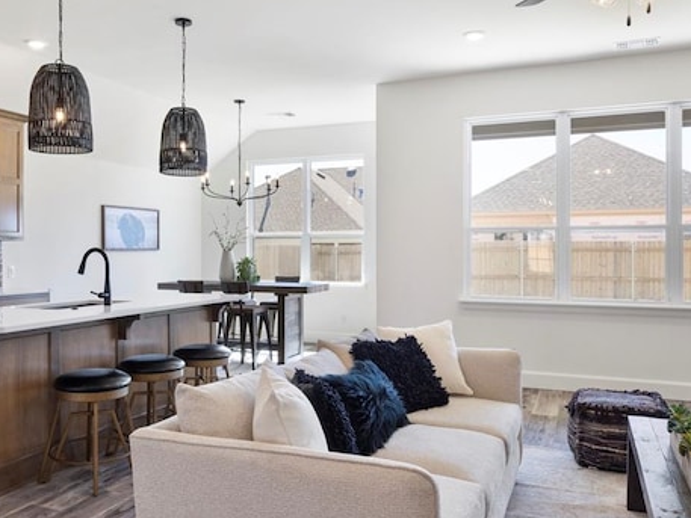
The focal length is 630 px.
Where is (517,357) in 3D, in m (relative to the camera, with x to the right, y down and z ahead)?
(0.92, 0.52, 3.44)

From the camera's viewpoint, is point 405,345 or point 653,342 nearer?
point 405,345

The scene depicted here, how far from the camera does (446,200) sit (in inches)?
235

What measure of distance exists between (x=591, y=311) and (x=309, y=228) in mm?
4068

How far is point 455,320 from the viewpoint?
5995 millimetres

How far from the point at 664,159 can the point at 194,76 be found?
4272mm

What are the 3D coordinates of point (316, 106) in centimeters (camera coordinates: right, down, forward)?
(-34, -178, 723)

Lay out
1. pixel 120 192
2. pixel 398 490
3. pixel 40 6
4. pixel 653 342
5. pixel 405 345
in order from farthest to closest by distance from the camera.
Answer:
pixel 120 192 > pixel 653 342 > pixel 40 6 > pixel 405 345 > pixel 398 490

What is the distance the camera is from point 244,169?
29.1 ft

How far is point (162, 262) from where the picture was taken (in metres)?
8.17

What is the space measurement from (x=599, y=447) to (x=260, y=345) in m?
4.82

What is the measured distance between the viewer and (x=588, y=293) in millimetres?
5697

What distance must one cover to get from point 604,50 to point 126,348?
4.43 metres

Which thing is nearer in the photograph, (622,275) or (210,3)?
(210,3)

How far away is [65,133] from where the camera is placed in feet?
11.3

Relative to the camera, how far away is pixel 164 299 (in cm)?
442

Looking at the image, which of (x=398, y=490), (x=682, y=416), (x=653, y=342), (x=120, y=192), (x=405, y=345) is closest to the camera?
(x=398, y=490)

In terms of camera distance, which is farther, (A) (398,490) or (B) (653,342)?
(B) (653,342)

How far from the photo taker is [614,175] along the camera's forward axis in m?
5.62

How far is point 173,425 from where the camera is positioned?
206 centimetres

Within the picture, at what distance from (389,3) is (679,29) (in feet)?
7.52

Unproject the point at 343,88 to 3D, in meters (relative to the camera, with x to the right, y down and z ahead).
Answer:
(-0.02, -1.75, 6.37)

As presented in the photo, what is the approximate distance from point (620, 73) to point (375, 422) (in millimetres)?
4368
